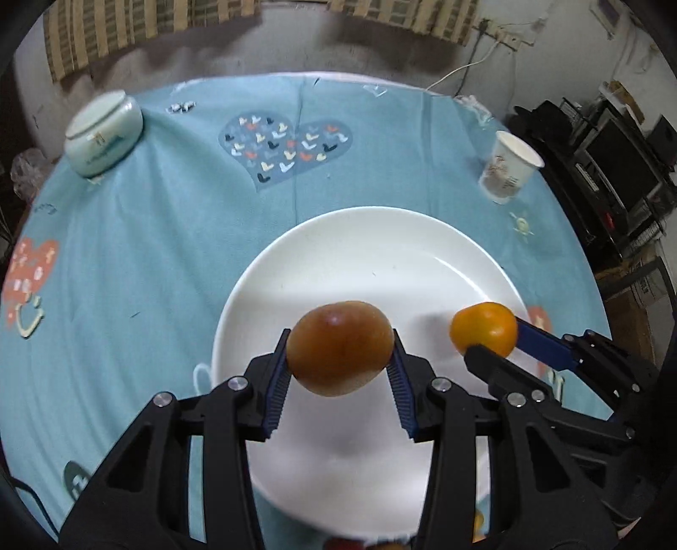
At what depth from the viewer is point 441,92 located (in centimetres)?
80.3

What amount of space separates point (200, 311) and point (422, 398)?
6.85 inches

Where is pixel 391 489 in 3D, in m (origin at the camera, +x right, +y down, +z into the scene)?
(0.038, 0.161, 0.136)

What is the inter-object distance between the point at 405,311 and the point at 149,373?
21.4 cm

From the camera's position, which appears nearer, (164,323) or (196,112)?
(164,323)

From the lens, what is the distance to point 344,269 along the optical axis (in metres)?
0.208

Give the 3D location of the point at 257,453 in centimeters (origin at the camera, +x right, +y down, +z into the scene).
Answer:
(-4.9, 11.3, 12.3)

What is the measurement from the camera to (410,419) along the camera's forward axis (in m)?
0.068

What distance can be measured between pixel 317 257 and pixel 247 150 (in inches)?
6.85

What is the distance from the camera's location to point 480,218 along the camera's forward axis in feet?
0.907

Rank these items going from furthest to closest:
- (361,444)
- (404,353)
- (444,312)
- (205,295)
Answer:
1. (444,312)
2. (205,295)
3. (361,444)
4. (404,353)

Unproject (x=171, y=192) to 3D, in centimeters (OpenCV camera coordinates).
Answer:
(-17.7, -8.1, 22.6)

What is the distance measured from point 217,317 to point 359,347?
0.449 ft

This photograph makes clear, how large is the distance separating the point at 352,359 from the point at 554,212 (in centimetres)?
41.9

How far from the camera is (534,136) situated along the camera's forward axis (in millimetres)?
779

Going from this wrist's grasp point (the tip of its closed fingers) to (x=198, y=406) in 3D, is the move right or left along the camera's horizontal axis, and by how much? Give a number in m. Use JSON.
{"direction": "left", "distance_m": 0.046}

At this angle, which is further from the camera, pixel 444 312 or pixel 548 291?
pixel 548 291

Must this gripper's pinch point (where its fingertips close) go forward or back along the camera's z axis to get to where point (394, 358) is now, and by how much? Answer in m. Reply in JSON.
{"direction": "back", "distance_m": 0.032}

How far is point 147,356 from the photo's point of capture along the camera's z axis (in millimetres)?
156

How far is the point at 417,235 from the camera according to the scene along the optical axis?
221 mm

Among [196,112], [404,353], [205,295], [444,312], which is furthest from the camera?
[196,112]

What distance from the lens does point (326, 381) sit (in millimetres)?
90

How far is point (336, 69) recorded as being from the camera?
0.743 metres

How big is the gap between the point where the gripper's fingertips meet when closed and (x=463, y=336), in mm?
71

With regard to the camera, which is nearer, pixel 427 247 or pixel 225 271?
pixel 225 271

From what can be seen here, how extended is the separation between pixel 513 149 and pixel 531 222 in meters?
0.112

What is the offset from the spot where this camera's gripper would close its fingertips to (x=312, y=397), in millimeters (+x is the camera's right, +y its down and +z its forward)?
(-18, 55, 34)
